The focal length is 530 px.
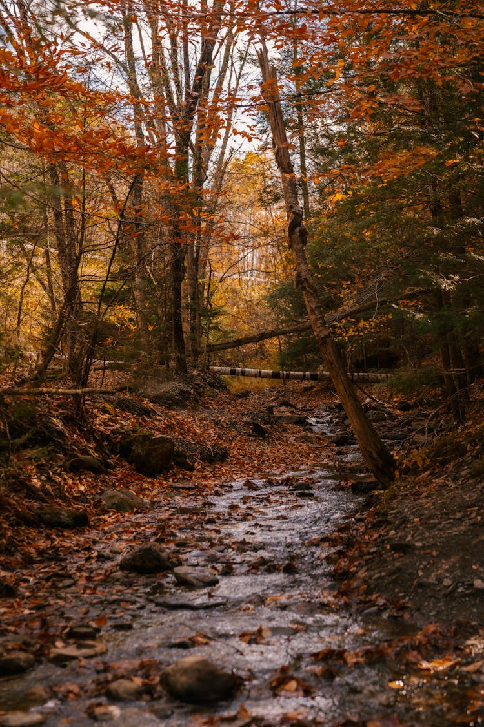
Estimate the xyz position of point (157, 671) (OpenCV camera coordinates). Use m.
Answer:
(-0.52, 1.90, 3.30)

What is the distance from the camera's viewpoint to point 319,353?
2272 centimetres

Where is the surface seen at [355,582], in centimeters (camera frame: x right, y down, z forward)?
(100, 193, 471)

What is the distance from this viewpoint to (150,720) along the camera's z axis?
281 cm

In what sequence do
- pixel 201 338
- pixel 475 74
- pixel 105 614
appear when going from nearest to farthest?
pixel 105 614, pixel 475 74, pixel 201 338

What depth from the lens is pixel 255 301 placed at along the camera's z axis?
119ft

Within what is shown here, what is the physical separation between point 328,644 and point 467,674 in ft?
3.07

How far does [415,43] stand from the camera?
11383 mm

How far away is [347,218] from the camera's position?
1338 cm

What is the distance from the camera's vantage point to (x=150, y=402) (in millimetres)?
12578

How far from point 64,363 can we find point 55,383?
1.42 feet

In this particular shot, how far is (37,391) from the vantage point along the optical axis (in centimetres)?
589

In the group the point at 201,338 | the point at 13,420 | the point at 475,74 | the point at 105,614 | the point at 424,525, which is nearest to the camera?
the point at 105,614

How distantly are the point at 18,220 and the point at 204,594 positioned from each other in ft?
16.8

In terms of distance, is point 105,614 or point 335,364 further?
point 335,364

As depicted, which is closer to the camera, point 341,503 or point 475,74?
point 341,503

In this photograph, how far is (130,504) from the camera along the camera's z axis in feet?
24.3

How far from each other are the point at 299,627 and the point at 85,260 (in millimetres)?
8701

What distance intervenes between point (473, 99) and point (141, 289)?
9616mm

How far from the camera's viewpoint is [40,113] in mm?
8992

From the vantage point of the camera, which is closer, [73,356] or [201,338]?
[73,356]

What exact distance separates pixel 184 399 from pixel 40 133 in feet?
27.6

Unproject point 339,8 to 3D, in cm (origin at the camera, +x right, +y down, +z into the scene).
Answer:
(115, -416, 627)
